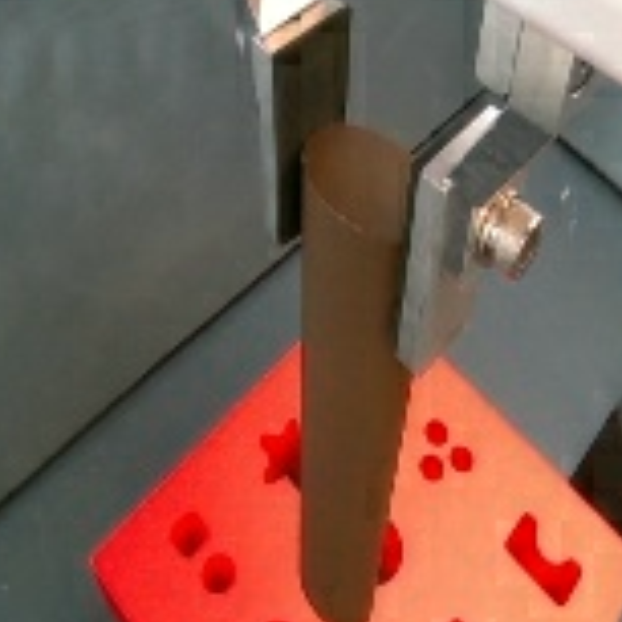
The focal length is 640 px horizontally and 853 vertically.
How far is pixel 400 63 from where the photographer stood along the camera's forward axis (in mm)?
576

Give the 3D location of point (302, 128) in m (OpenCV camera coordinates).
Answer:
(-0.002, -0.032, 0.153)

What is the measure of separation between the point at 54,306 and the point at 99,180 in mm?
70

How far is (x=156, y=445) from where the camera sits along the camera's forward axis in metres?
0.436

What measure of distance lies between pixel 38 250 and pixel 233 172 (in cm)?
14.8

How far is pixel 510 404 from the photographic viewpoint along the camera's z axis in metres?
0.470

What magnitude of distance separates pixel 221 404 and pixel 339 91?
0.320m

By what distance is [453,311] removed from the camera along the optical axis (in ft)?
0.456

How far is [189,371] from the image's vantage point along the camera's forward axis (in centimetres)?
46.6

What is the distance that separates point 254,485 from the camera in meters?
0.370

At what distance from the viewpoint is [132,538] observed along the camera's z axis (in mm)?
350

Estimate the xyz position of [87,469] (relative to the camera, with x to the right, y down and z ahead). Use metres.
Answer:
(-0.150, 0.080, 0.424)

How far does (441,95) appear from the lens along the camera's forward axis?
0.607 metres

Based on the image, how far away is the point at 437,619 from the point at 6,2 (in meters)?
0.374

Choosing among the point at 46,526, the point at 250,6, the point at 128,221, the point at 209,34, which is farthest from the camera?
the point at 209,34

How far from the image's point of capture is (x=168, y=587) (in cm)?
33.8

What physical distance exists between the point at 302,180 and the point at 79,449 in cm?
33.3

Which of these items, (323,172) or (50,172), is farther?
(50,172)

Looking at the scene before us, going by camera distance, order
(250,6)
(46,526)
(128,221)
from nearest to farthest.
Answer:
1. (250,6)
2. (46,526)
3. (128,221)

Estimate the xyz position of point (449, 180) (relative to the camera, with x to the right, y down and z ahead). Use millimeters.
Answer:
(25, -17, 116)

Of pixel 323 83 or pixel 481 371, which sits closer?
pixel 323 83

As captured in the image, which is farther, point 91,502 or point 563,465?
point 563,465

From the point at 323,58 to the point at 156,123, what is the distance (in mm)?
330
